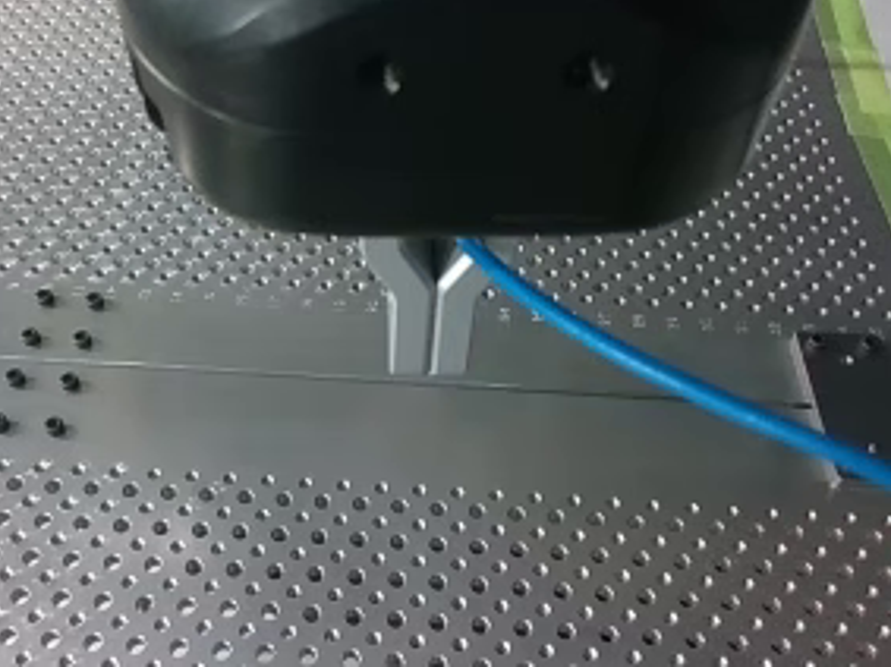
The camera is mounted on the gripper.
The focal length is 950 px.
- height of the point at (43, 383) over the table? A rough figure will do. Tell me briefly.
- Its height is 0 cm.
